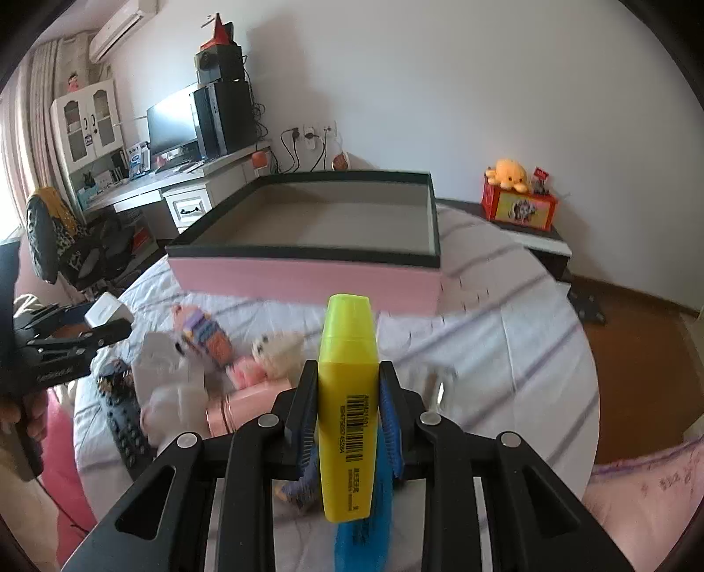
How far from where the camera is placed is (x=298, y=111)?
1078mm

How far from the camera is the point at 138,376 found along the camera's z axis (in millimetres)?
128

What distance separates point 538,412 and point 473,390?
0.052 metres

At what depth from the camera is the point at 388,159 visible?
1154mm

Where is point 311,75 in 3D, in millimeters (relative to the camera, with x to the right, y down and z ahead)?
(-163, -1061, 942)

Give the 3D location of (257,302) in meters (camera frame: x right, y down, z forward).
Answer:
(-0.084, 0.001, 0.247)

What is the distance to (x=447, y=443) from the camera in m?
0.065

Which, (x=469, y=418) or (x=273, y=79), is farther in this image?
(x=273, y=79)

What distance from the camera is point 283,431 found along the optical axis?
7.5cm

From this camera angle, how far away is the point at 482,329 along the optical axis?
0.650ft

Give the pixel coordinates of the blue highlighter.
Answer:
(362, 537)

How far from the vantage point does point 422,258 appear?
18.7 cm

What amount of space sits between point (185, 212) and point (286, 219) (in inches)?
36.01

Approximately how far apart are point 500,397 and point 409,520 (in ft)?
0.323

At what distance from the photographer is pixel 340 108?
1033 mm

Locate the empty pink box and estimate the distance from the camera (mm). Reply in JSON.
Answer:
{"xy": [307, 274], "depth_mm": 218}

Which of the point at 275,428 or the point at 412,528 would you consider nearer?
the point at 275,428

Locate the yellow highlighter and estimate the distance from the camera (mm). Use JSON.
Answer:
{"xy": [347, 396], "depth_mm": 100}

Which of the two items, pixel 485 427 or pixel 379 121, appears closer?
pixel 485 427

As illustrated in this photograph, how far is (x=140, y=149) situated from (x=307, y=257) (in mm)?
2191
